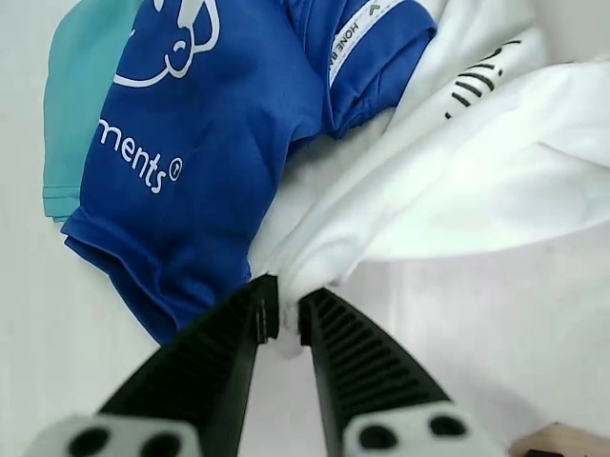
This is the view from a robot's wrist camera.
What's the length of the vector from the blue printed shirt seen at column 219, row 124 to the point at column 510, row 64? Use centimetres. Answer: Around 12.6 centimetres.
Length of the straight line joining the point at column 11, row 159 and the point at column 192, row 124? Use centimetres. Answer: 21.7 centimetres or so.
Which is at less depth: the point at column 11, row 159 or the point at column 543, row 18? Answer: That's the point at column 543, row 18.
